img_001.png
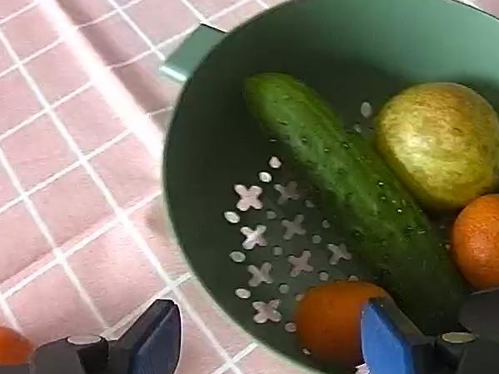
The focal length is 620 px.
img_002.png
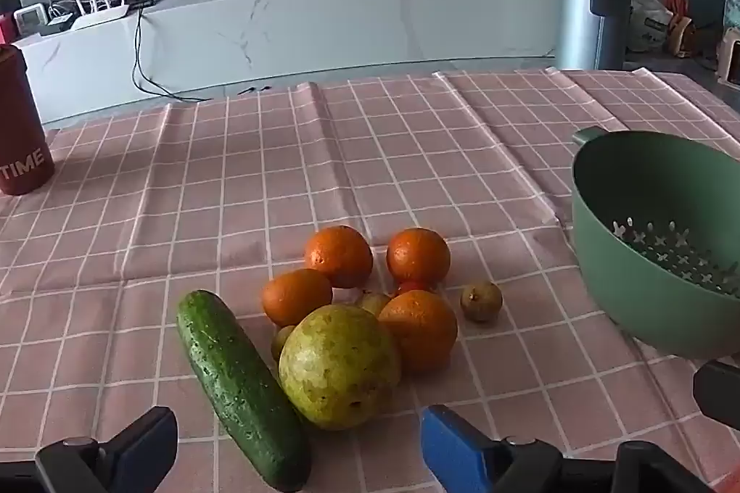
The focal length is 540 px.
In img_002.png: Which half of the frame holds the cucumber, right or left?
left
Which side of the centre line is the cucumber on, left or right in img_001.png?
right
